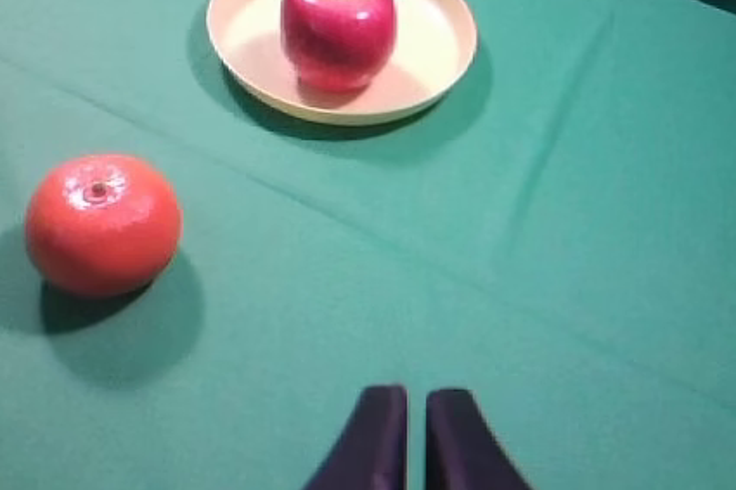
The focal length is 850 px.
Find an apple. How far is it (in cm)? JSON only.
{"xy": [336, 6], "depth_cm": 51.7}
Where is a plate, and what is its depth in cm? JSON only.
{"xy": [437, 32], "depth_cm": 61.6}
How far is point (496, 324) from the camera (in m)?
0.469
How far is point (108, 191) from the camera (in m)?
0.414
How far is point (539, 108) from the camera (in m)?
0.585
